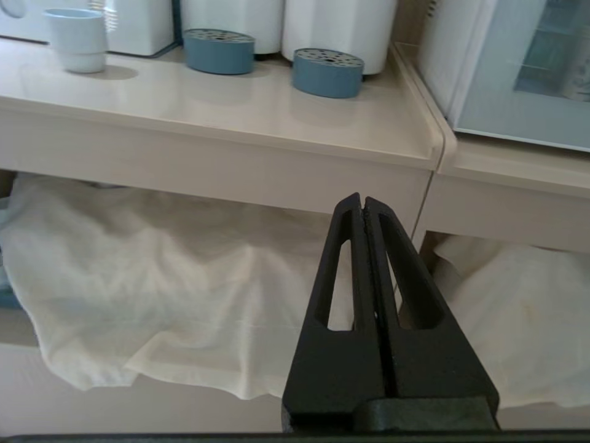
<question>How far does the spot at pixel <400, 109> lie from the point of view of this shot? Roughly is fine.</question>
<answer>25 in</answer>
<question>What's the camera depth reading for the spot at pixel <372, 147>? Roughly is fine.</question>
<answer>20 in</answer>
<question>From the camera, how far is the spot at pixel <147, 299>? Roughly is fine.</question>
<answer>32 in</answer>
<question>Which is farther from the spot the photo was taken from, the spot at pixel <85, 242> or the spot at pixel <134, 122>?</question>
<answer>The spot at pixel <85, 242></answer>
